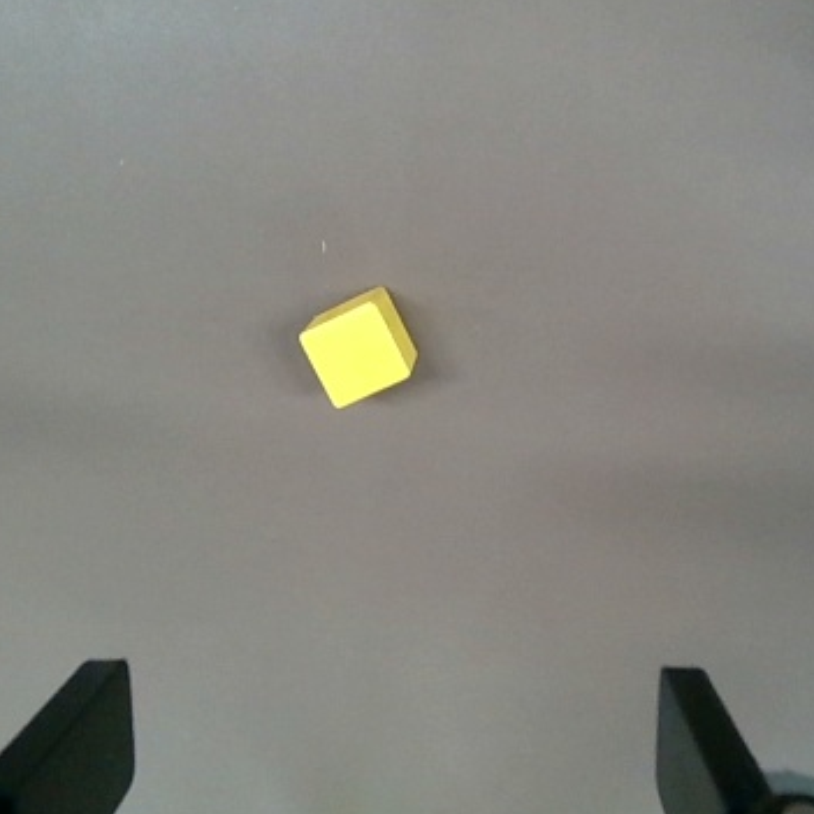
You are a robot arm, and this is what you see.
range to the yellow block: 512mm.
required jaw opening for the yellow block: 56mm.
